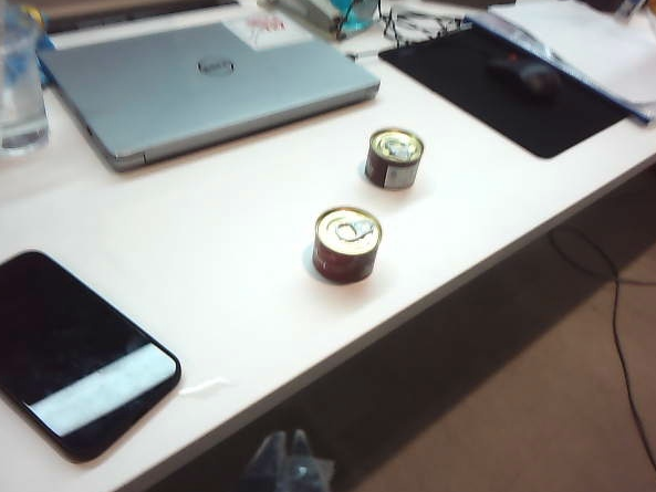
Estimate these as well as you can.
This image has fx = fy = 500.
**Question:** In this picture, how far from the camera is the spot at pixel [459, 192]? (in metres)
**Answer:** approx. 0.51 metres

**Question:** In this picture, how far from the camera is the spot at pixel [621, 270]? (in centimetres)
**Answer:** approx. 150 centimetres

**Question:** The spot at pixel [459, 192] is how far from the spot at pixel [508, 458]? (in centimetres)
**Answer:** approx. 79 centimetres

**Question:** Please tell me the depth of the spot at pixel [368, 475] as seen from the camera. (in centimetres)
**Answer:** approx. 101 centimetres

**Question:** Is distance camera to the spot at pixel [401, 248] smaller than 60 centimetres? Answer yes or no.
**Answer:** yes

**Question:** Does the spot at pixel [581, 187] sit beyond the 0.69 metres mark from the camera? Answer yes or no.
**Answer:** no

